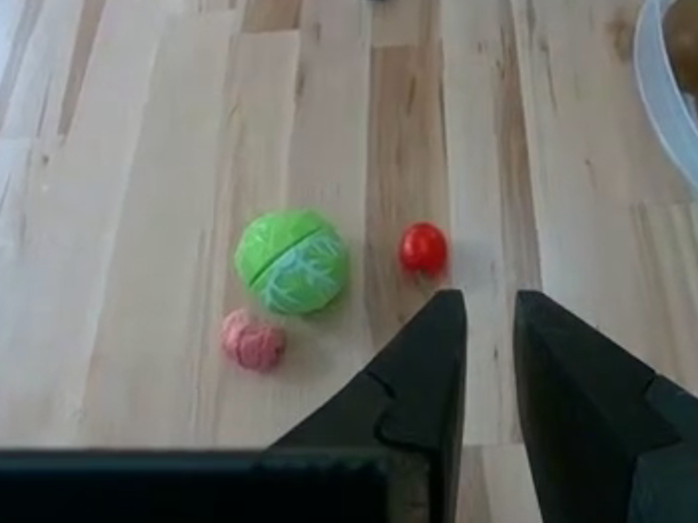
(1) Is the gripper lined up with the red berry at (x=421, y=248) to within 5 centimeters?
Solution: No
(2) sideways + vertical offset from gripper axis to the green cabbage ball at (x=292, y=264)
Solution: Left: 75 millimeters / down: 61 millimeters
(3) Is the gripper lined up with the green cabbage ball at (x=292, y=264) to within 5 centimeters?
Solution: No
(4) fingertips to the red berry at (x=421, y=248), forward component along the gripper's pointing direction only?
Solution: 180 millimeters
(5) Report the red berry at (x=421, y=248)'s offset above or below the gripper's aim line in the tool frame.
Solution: Down: 63 millimeters
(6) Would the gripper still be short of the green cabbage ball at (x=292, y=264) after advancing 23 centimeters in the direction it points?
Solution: No
